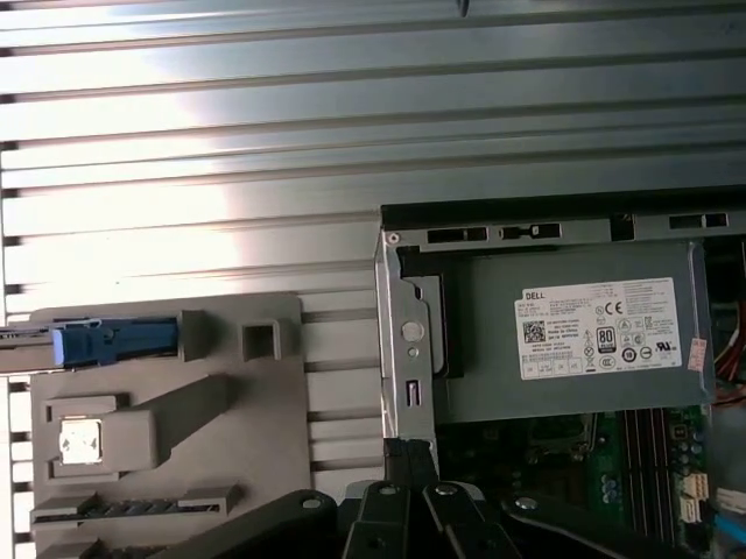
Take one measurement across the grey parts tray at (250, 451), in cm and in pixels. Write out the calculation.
True span ≈ 21.5 cm
Edges: (34, 431), (306, 413)
Apparent span = √((306 - 34)² + (431 - 413)²) = 273 px
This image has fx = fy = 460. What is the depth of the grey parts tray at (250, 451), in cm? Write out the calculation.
Distance from the camera = focal length · true span / apparent span = 460 · 21.5 / 273 = 36.2 cm
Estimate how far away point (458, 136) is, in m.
0.382
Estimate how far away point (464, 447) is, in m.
0.347
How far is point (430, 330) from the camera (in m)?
0.202
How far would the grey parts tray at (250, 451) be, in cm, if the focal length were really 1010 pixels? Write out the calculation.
Distance from the camera = focal length · true span / apparent span = 1010 · 21.5 / 273 = 79.5 cm
